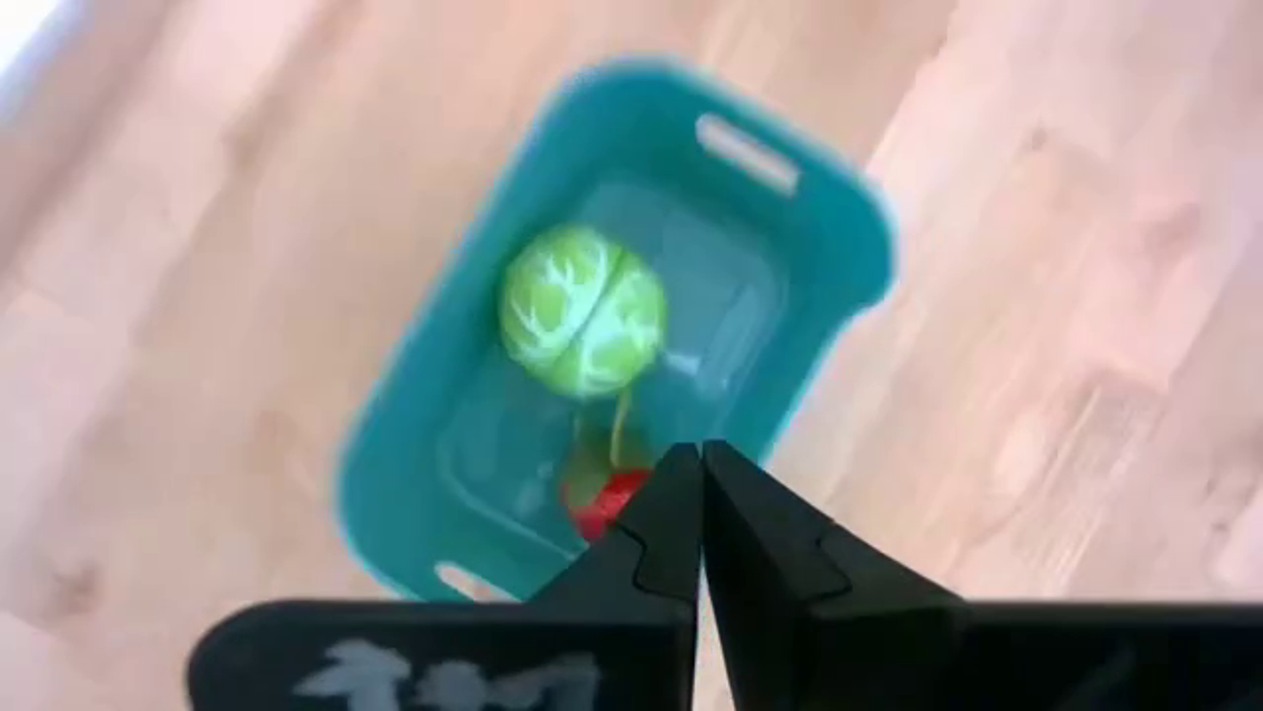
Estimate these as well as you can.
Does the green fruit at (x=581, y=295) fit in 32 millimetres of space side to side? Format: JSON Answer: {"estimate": false}
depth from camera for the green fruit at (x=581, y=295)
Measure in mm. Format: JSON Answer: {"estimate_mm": 179}
